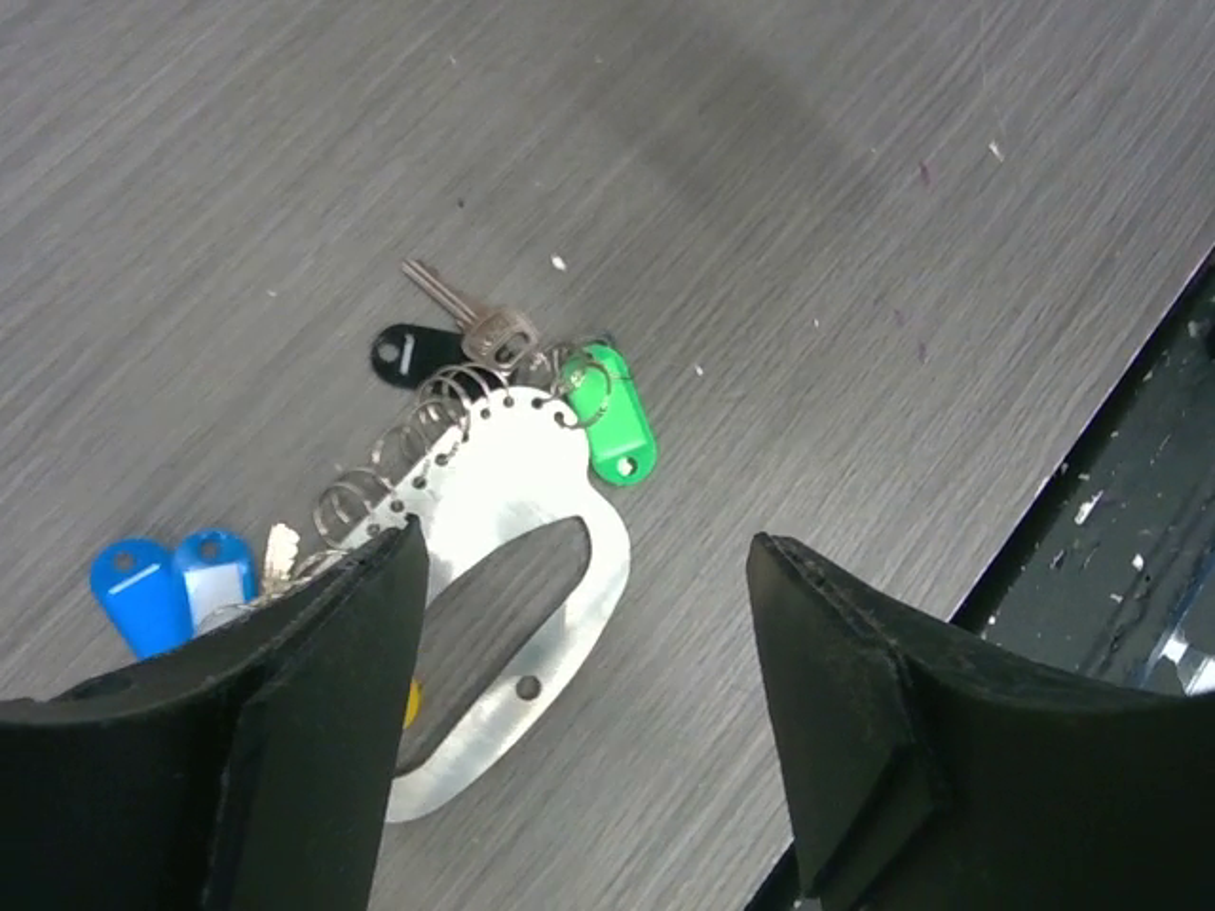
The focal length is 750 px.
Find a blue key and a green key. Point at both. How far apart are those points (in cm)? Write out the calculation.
Blue key: at (133, 579), depth ~ 21.6 cm
Green key: at (610, 407), depth ~ 25.1 cm
Gap in the image plane ~ 14.9 cm
Depth gap = 25.1 - 21.6 = 3.5 cm
Total distance = sqrt(gap in the image plane**2 + depth gap**2) = sqrt(14.9**2 + 3.5**2) = 15.3 cm
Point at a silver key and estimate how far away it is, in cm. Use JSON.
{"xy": [500, 340], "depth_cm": 25.4}
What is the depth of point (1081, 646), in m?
0.27
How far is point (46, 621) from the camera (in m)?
0.22
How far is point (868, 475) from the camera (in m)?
0.27
